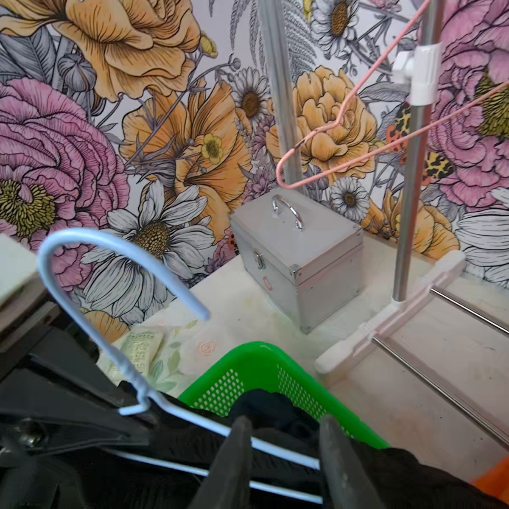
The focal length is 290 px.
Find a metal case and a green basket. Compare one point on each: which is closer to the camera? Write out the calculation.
Metal case: at (298, 242), depth ≈ 50.7 cm
Green basket: at (256, 366), depth ≈ 45.8 cm
Comparison: 45.8 < 50.7
Closer: green basket
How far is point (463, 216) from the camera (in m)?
0.566
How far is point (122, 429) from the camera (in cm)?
16.1
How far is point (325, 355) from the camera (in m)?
0.479
